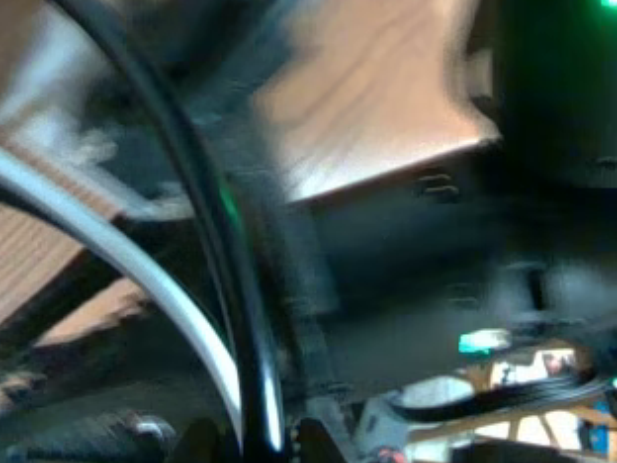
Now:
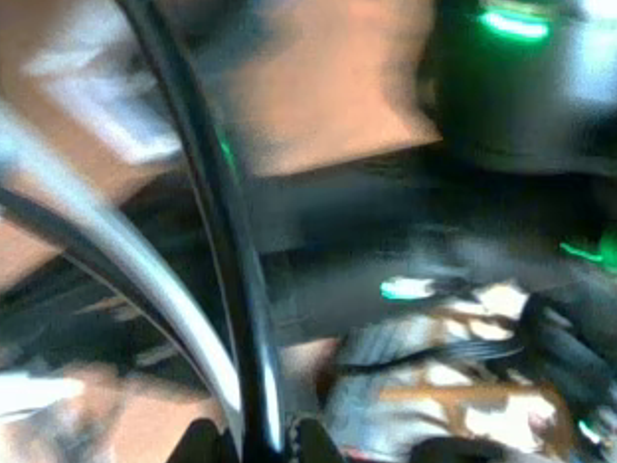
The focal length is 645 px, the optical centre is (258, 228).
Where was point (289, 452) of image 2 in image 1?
on the gripper
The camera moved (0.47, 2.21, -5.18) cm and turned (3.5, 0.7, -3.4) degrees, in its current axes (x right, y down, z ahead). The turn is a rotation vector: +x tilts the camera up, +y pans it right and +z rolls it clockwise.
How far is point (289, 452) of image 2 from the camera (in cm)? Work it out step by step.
Same point in image 1: it moves with the camera, so can't triangulate
Estimated depth ≈ 8.4 cm
